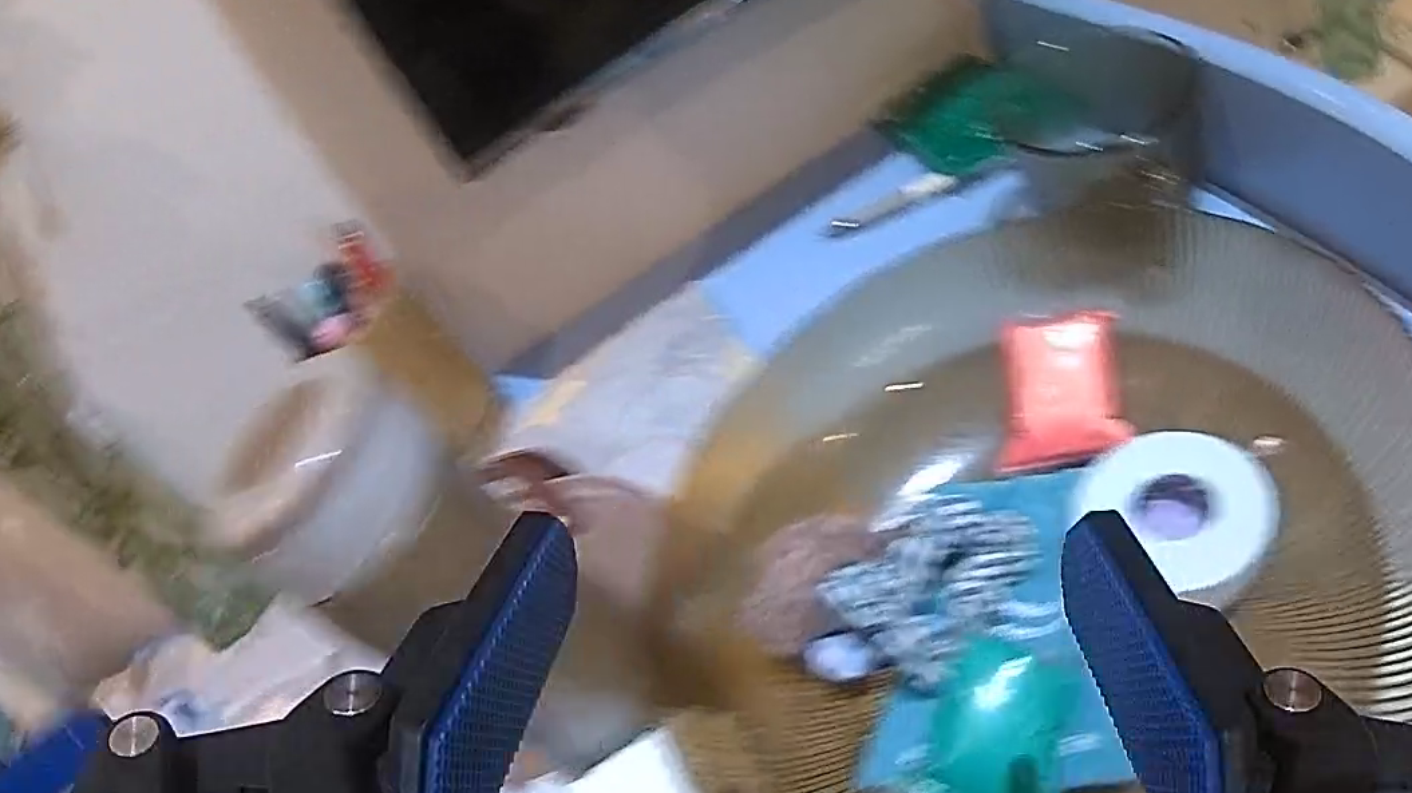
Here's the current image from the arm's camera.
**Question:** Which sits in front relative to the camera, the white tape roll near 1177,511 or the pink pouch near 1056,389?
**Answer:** the white tape roll

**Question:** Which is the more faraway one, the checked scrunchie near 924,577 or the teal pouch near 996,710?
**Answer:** the checked scrunchie

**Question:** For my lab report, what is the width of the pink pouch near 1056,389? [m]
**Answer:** 0.047m

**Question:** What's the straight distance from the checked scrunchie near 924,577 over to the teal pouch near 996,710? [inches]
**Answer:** 2.3in

